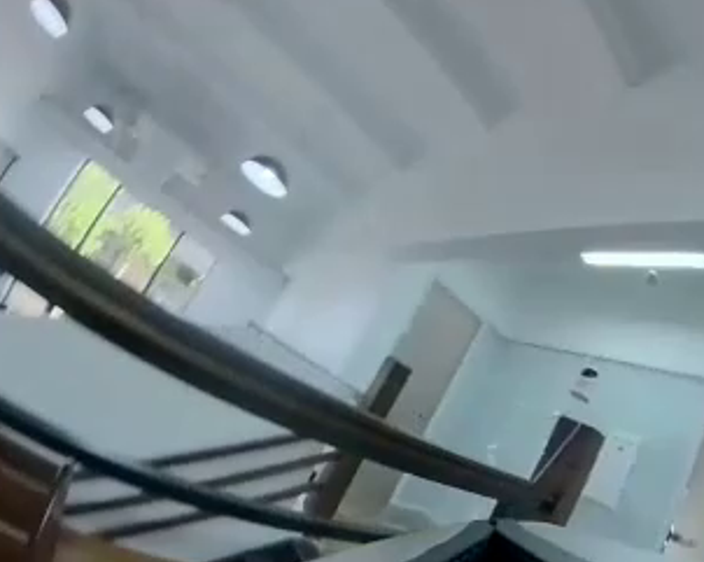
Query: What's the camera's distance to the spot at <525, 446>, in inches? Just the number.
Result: 113.9
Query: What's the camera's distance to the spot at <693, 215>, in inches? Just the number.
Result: 36.4
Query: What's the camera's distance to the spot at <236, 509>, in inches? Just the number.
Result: 21.1
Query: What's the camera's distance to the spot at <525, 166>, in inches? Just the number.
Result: 86.9
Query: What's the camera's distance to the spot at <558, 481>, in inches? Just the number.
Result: 34.5
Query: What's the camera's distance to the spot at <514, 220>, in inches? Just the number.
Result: 74.7
